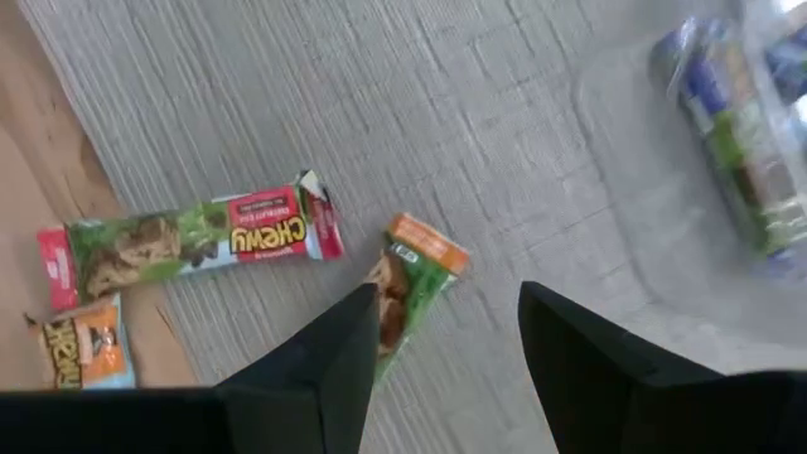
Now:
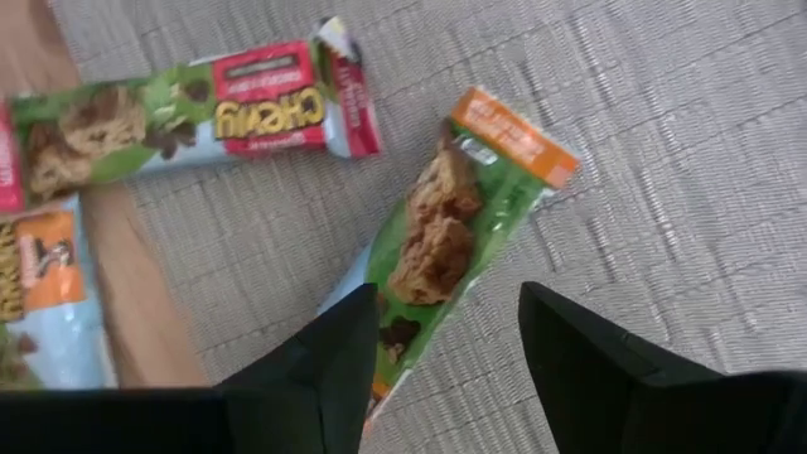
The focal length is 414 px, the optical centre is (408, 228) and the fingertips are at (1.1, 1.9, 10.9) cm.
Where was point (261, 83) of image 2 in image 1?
[262, 215]
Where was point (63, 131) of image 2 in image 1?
[118, 250]
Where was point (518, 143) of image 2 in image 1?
[432, 246]
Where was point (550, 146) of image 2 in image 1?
[452, 247]
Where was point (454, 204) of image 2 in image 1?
[393, 290]
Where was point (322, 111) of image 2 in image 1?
[304, 231]
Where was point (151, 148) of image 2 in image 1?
[185, 260]
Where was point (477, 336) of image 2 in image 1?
[412, 375]
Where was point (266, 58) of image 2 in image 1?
[266, 199]
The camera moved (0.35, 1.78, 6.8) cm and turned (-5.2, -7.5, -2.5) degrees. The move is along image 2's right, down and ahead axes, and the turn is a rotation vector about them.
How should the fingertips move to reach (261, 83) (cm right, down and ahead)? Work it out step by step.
Match in image 1: (262, 215)
Lens distortion: small
Corrected for the turn = (262, 215) rotated by (5.2, 7.5, 2.5) degrees = (321, 173)
Parallax in y = 173 - 83 = 90 px
Pixels from centre = 173 - 228 = -55 px
Depth = (focal length * move down - pixels from centre * move ahead) / parallax = (414 * 1.78 - (-55) * 6.8) / 90 = (736.92 - (-374)) / 90 = 1110.92 / 90 = 12.3 cm
Right of the camera = (x - centre x) * depth / focal length = (261 - 408) * 12.3 / 414 = -4.4 cm
Down from the camera = (y - centre y) * depth / focal length = (83 - 228) * 12.3 / 414 = -4.3 cm
Offset = (right, down, depth) - fingertips = (-4.4, -4.3, 12.3) - (1.1, 1.9, 10.9) = (-5.5, -6.2, 1.4) cm
Would closing now pinch that exact spot? no
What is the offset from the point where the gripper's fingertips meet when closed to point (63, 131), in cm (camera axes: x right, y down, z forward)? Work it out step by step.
Match in image 1: (118, 250)
Lens distortion: small
Corrected for the turn = (118, 250) rotated by (5.2, 7.5, 2.5) degrees = (192, 202)
Parallax in x = 192 - 63 = 129 px
Pixels from centre = 192 - 408 = -216 px
Depth = (focal length * move right - pixels from centre * move ahead) / parallax = (414 * 0.35 - (-216) * 6.8) / 129 = (144.9 - (-1468.8)) / 129 = 1613.7 / 129 = 12.5 cm
Right of the camera ≈ -10.6 cm
Down from the camera ≈ -3.0 cm
Offset = (right, down, depth) - fingertips = (-10.6, -3.0, 12.5) - (1.1, 1.9, 10.9) = (-11.7, -4.9, 1.6) cm
Would closing now pinch that exact spot? no
